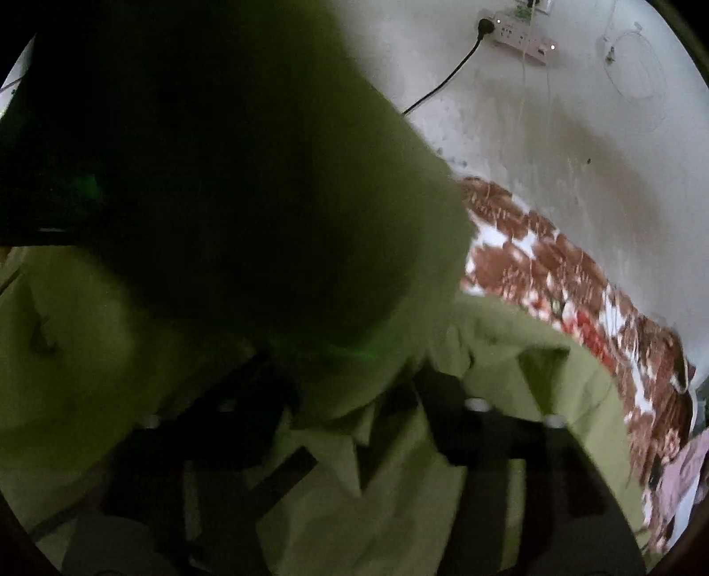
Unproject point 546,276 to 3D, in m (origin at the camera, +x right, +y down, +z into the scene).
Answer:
(0.358, -0.021, 0.418)

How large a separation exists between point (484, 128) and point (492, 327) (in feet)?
1.689

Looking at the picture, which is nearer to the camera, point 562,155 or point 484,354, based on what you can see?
point 484,354

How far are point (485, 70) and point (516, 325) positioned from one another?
0.575 metres

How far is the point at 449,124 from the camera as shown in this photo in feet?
1.717

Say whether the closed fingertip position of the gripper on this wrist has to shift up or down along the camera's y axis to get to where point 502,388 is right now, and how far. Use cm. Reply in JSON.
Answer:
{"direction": "down", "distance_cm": 6.3}

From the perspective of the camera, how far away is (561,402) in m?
0.195

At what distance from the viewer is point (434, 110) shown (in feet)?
1.719

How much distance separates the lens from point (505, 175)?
513 millimetres

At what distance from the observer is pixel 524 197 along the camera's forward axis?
50.9cm

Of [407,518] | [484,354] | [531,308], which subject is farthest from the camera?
[531,308]

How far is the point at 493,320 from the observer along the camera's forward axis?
203mm

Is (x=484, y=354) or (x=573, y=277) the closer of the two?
(x=484, y=354)

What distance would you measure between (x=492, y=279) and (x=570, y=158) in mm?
370

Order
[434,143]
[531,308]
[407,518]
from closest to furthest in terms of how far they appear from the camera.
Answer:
1. [407,518]
2. [531,308]
3. [434,143]

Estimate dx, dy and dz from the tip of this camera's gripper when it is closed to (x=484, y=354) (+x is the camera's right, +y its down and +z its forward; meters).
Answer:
(0.107, 0.019, 0.076)

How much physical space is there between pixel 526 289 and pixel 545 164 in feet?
1.010

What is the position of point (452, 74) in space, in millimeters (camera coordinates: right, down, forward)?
(222, -485, 447)

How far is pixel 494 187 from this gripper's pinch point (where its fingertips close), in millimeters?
563

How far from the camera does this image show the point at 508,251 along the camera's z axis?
1.449 ft

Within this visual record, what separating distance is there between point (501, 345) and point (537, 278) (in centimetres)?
30.5

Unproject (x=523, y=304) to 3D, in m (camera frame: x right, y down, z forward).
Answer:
(0.270, 0.026, 0.376)

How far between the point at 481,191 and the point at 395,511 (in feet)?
1.911

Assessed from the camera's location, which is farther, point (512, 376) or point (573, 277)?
point (573, 277)

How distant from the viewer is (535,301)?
38.3 centimetres

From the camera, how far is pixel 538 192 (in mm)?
485
